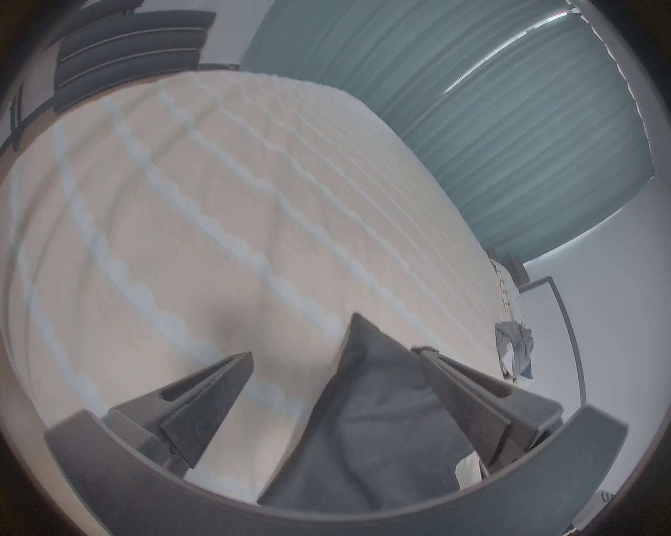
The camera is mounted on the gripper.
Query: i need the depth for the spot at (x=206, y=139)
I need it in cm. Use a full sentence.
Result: The estimated depth of the spot at (x=206, y=139) from the camera is 15.0 cm.
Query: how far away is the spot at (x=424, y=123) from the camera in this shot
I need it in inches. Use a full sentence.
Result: From the viewpoint of this photo, the spot at (x=424, y=123) is 39.9 in away.
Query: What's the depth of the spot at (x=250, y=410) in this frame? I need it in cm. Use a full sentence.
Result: The distance from the camera to the spot at (x=250, y=410) is 9.5 cm.
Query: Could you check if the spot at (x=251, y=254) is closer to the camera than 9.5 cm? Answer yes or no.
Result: No.
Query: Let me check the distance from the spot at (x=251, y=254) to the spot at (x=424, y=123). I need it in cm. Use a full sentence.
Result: The distance separating the spot at (x=251, y=254) and the spot at (x=424, y=123) is roughly 154.1 cm.
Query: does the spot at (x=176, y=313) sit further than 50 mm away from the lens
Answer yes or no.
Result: Yes.
